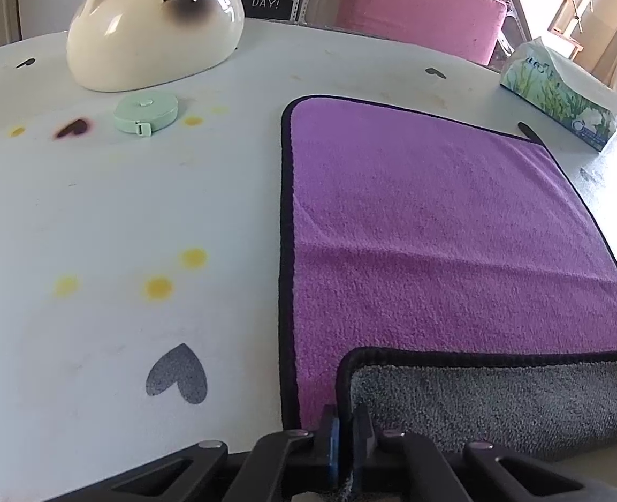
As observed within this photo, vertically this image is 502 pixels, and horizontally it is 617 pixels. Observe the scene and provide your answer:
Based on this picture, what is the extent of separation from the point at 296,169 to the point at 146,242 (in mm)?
107

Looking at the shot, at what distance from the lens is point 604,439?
150mm

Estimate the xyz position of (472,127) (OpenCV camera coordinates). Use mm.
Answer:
(158, -128, 362)

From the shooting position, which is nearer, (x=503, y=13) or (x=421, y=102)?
(x=421, y=102)

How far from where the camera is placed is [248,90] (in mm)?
330

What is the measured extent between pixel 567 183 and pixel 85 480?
440 millimetres

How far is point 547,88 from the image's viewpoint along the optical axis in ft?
1.405

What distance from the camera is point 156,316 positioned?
0.588ft

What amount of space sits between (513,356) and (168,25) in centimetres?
34.5

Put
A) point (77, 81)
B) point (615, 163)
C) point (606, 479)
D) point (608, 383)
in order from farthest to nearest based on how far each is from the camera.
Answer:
point (615, 163), point (77, 81), point (608, 383), point (606, 479)

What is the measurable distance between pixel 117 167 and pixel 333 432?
0.222m

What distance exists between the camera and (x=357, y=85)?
1.216ft

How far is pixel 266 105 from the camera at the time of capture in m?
0.317

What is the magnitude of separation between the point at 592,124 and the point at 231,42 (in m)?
0.456

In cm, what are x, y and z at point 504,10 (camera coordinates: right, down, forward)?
(85.8, -118.1, 147.0)

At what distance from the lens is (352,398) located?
0.487 feet

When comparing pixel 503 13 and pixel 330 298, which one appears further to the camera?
pixel 503 13

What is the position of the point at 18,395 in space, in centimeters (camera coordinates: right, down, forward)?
(-13.6, 5.8, 14.0)

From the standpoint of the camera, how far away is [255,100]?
0.319 m

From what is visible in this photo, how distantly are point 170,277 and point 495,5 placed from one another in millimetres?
1928

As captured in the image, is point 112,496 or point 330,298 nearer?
point 112,496

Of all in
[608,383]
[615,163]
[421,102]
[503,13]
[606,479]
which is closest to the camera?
[606,479]

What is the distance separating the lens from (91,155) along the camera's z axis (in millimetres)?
248
